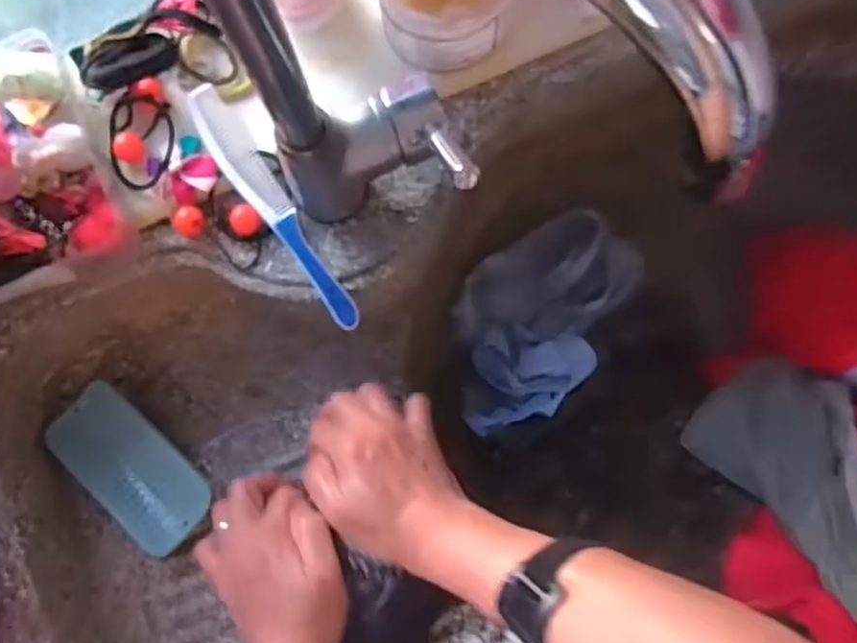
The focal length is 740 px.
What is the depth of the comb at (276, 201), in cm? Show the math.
Edges: (195, 87), (352, 330)
Real size ≈ 19.1 cm
Apparent size = sqrt((352 - 195)^2 + (330 - 87)^2) = 289 px
Distance = focal length * real size / apparent size = 740 * 19.1 / 289 = 48.9 cm
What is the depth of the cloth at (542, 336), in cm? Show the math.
Edges: (632, 244), (466, 422)
Real size ≈ 20.3 cm
Apparent size = sqrt((632 - 466)^2 + (422 - 244)^2) = 243 px
Distance = focal length * real size / apparent size = 740 * 20.3 / 243 = 61.8 cm
